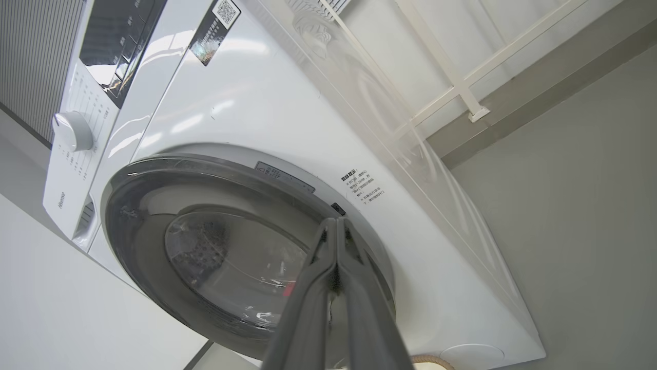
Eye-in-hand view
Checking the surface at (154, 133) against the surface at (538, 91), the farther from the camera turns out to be the surface at (538, 91).
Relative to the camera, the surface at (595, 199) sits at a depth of 20.5 inches.
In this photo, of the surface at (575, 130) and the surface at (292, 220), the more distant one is the surface at (575, 130).
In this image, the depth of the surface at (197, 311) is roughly 19.6 inches.
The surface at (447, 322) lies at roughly 15.3 inches from the camera.
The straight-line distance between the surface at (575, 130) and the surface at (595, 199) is 10.5 inches.
